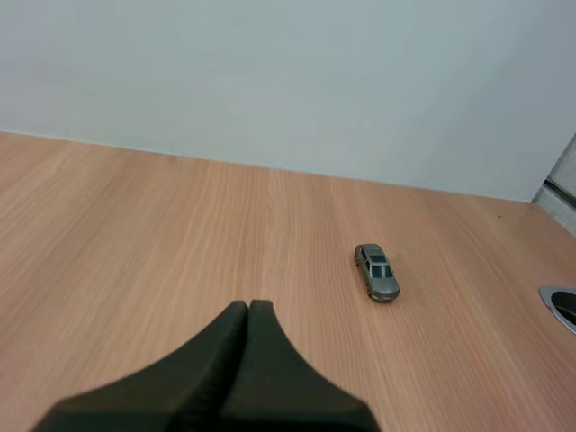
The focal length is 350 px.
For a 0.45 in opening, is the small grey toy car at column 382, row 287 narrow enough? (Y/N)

N.

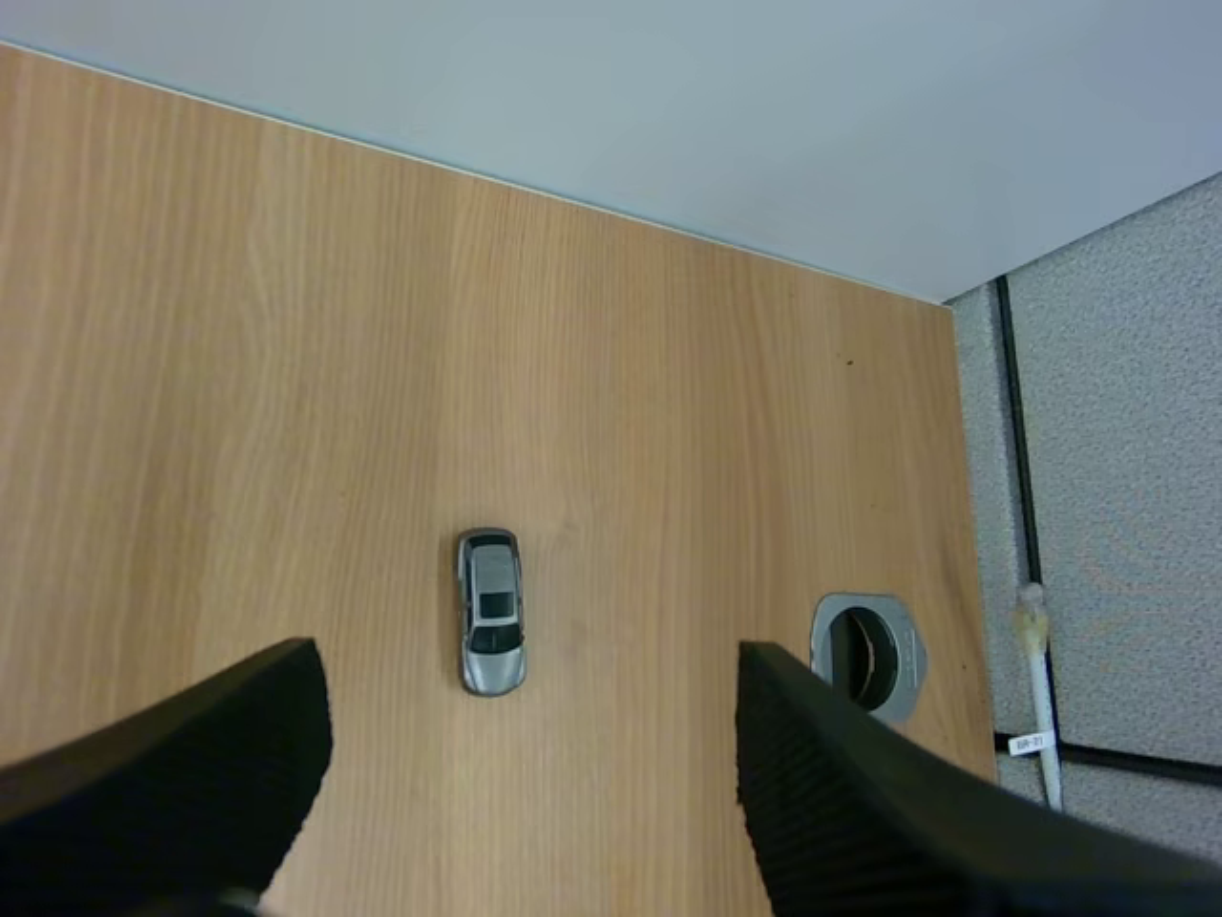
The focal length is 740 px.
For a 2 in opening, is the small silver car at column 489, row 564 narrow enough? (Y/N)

Y.

